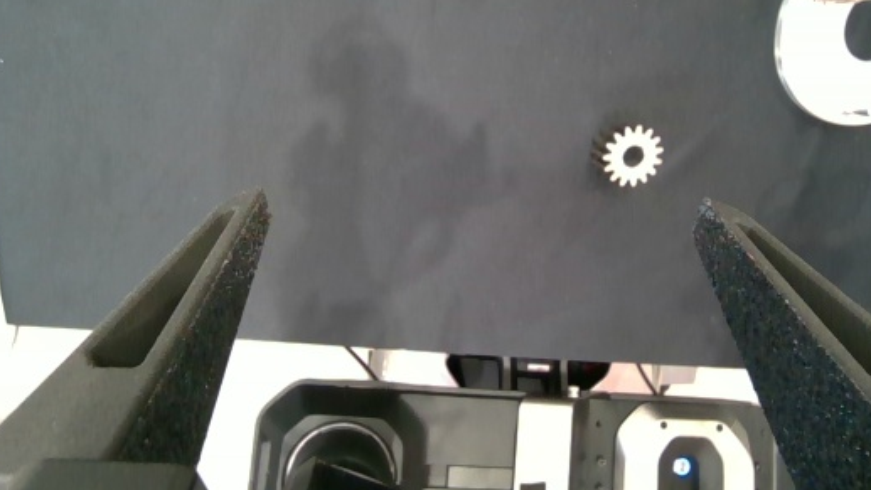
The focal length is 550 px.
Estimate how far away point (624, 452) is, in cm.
53.2
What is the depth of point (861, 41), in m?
0.380
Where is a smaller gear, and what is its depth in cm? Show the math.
Position in the image: (625, 154)
Edge pixels: (594, 162), (662, 150)
Size in the image = √((662 - 594)² + (162 - 150)²) = 69 px
Physical size ≈ 4.6 cm
Depth = focal length · physical size / size in the image = 550 · 4.6 / 69 = 36.7 cm
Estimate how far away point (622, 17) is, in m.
0.362
